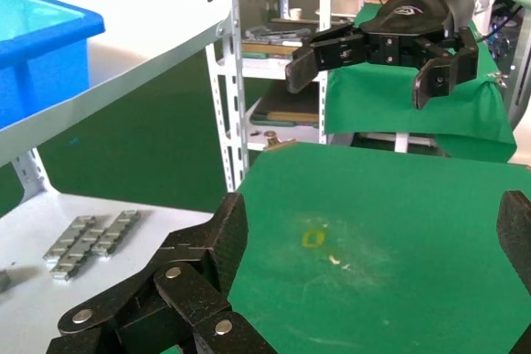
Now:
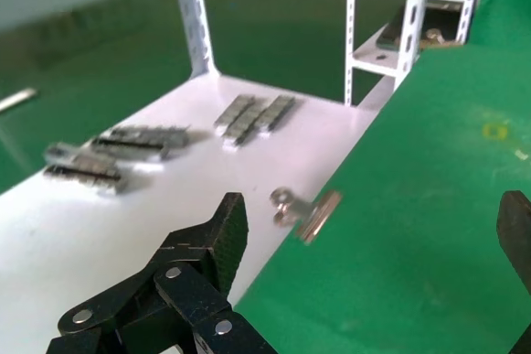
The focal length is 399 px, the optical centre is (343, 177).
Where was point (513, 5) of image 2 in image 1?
[359, 84]
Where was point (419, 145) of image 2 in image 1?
[240, 267]
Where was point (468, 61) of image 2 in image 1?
[297, 161]
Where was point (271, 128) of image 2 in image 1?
[112, 251]
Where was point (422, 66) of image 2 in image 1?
[256, 171]
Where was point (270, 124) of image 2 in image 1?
[109, 247]
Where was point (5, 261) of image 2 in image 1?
out of view
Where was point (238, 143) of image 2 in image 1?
[71, 275]
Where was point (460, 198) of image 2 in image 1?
[272, 321]
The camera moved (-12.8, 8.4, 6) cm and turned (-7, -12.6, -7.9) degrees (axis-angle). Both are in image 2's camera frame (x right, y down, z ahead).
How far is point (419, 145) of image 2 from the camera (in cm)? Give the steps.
Same point in image 1: (240, 267)
Lens distortion: small
Corrected for the turn = (240, 267) rotated by (7, 12.6, 7.9) degrees = (323, 206)
Shift in x = 323 - 419 = -96 px
Pixels from centre = 323 - 343 = -20 px
Depth = (focal length * move right - pixels from centre * move ahead) / shift = (399 * (-12.8) - (-20) * 6) / (-96) = (-5107.2 - (-120)) / (-96) = -4987.2 / (-96) = 51.9 cm
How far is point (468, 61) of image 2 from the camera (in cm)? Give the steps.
Same point in image 1: (297, 161)
Lens distortion: small
Corrected for the turn = (297, 161) rotated by (7, 12.6, 7.9) degrees = (391, 111)
Shift in x = 391 - 468 = -77 px
Pixels from centre = 391 - 343 = 48 px
Depth = (focal length * move right - pixels from centre * move ahead) / shift = (399 * (-12.8) - 48 * 6) / (-77) = (-5107.2 - 288) / (-77) = -5395.2 / (-77) = 70.1 cm
